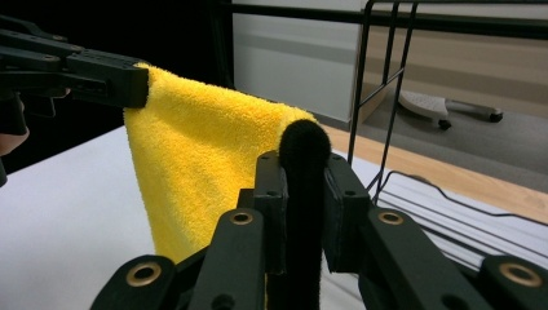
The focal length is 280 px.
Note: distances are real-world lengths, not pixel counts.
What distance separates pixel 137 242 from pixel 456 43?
4.540 ft

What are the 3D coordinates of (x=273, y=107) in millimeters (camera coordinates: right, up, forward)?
(0, 21, 126)

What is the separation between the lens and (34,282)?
0.31m

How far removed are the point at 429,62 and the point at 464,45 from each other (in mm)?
144

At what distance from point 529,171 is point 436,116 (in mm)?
526

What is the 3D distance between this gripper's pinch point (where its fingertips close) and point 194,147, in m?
0.07

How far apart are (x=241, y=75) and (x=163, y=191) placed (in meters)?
1.86

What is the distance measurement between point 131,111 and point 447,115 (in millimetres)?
1877

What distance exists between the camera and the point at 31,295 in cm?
30.1

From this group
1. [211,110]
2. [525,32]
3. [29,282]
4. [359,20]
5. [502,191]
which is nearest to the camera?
[211,110]

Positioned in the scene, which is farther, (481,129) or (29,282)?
(481,129)

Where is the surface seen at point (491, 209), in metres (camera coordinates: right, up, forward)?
(0.290, -0.073, 0.370)

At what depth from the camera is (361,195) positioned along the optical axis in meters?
0.07

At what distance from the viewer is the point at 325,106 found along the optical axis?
1.64 m

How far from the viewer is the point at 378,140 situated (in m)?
1.61

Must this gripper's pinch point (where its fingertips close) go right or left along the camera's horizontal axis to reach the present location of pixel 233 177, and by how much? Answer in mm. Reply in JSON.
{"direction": "left", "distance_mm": 30}

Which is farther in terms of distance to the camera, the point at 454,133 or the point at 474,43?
the point at 454,133

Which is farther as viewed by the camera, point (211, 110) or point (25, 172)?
point (25, 172)

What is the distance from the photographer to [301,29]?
1.52 m

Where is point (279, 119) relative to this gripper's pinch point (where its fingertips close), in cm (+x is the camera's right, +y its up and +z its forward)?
(-0.6, 2.2, 0.8)

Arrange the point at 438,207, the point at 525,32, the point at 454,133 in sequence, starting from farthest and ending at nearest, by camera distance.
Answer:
the point at 454,133
the point at 525,32
the point at 438,207

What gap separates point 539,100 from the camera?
1102mm

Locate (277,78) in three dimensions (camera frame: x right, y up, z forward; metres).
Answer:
(0.024, 0.482, 1.767)

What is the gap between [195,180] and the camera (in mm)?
161

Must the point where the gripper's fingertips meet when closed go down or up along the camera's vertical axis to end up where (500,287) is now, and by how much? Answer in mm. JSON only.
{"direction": "down", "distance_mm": 18}

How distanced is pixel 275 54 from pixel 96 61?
164.4 centimetres

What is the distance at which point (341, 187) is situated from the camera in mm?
79
